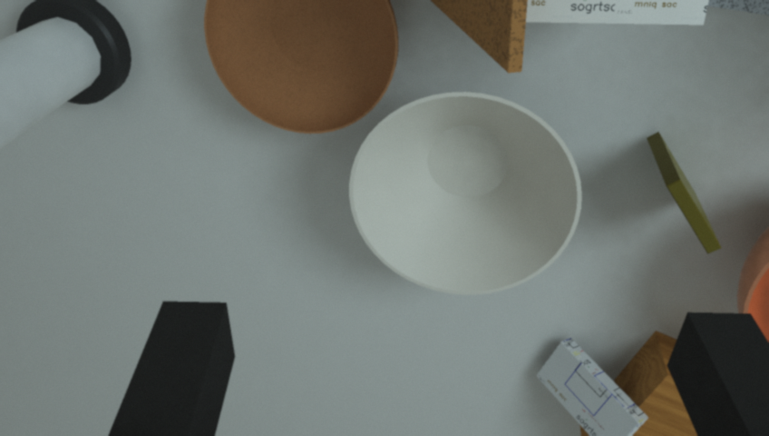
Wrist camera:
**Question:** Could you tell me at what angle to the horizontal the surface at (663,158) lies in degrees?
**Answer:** 90°

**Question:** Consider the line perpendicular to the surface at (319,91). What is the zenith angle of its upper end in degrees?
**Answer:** 31°

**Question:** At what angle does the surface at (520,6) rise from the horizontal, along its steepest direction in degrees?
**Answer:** 20°

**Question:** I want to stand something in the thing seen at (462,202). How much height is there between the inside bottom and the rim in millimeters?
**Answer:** 67mm

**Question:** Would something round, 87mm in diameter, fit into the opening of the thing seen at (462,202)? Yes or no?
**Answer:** yes

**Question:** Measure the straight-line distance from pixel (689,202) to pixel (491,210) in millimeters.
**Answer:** 158mm

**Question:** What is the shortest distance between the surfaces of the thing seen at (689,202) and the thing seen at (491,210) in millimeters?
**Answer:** 55mm

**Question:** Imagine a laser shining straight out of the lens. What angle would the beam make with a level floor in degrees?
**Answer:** 58°

